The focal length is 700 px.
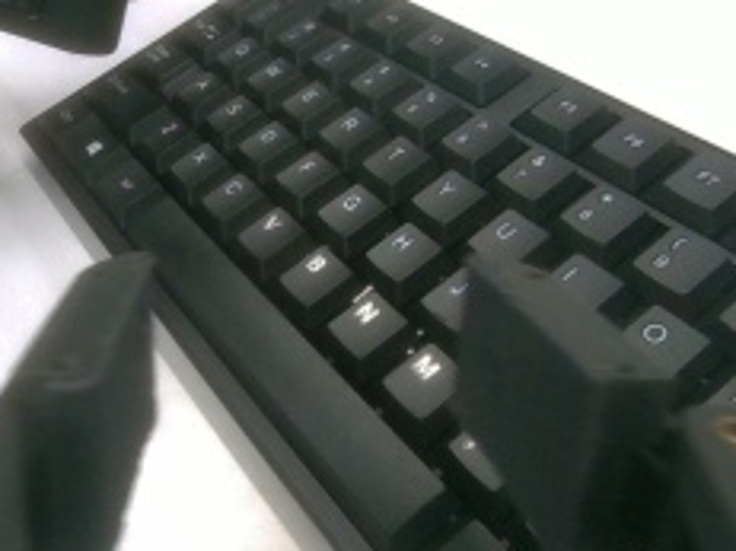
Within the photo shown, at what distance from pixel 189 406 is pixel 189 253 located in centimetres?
3.9

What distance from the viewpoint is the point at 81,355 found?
0.069 m

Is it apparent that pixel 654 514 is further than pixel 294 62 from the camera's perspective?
No

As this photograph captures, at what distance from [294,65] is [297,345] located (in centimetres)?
10.4

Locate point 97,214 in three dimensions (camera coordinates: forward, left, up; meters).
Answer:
(0.192, 0.079, 0.018)

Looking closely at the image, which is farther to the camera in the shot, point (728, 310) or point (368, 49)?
point (368, 49)

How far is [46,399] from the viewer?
2.51 inches

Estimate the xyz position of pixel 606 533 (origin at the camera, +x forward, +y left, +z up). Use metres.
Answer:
(0.076, -0.024, -0.026)

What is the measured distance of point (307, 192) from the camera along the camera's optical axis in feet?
0.585

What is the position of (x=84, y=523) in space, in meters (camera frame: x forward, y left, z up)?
(0.067, 0.029, -0.025)

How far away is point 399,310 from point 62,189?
114mm

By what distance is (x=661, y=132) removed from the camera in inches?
6.90

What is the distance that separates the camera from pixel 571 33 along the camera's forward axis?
0.781 ft

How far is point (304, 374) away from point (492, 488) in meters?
0.044

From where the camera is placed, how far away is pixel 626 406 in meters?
0.072

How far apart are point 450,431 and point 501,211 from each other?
0.057 m

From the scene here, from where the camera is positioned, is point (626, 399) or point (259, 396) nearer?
point (626, 399)

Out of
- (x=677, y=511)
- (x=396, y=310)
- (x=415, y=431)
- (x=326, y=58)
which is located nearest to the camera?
(x=677, y=511)

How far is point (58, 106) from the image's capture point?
22.2 centimetres

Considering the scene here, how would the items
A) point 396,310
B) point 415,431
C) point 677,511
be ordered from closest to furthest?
1. point 677,511
2. point 415,431
3. point 396,310

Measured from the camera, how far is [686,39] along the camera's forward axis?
9.01 inches

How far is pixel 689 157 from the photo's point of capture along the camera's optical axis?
171mm

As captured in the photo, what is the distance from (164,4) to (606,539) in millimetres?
275
